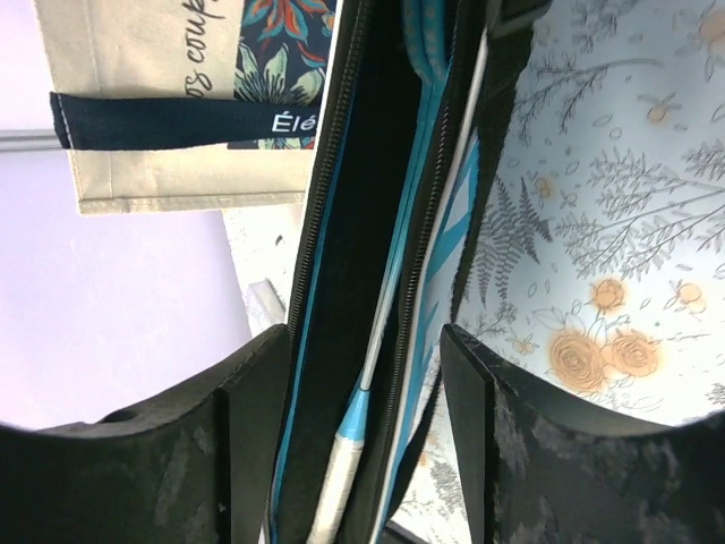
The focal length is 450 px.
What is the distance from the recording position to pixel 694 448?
0.038 meters

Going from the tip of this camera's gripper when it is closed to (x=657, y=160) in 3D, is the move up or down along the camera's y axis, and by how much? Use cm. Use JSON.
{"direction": "up", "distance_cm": 8.2}

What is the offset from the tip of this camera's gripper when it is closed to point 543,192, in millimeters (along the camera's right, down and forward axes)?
(120, -76, 148)

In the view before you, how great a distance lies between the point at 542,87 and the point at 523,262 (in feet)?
0.386

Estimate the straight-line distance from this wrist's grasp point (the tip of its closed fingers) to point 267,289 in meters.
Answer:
0.624

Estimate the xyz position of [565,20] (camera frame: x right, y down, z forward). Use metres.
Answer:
(0.118, -0.152, 0.260)

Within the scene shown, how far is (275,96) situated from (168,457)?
29.5cm

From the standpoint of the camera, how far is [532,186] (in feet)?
0.993

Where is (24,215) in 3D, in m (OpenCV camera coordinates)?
(-0.611, -0.108, 0.781)

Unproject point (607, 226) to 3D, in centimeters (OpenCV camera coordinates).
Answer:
(14.5, -3.1, 26.6)

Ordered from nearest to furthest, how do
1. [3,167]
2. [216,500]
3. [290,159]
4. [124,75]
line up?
[216,500]
[124,75]
[290,159]
[3,167]

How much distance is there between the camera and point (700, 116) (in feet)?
0.711

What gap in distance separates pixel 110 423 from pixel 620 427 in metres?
0.078

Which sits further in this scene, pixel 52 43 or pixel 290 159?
pixel 290 159

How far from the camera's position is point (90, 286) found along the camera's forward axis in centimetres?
82.4

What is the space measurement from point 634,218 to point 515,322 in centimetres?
11.9

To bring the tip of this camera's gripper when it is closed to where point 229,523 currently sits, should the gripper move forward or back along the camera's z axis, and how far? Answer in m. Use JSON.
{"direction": "back", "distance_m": 0.063}

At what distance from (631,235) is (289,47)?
0.242 metres

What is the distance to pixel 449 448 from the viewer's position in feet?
1.454

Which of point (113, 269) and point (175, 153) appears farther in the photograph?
point (113, 269)

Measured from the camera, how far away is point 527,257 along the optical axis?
1.045 feet

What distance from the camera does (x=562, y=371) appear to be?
1.031 ft

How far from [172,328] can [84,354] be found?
15.8 cm

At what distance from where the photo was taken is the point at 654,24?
22.4 centimetres

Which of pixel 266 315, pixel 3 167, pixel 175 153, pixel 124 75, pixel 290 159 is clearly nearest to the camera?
pixel 124 75

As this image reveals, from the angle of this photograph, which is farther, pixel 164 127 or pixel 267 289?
pixel 267 289

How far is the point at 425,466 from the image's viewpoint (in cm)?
48.6
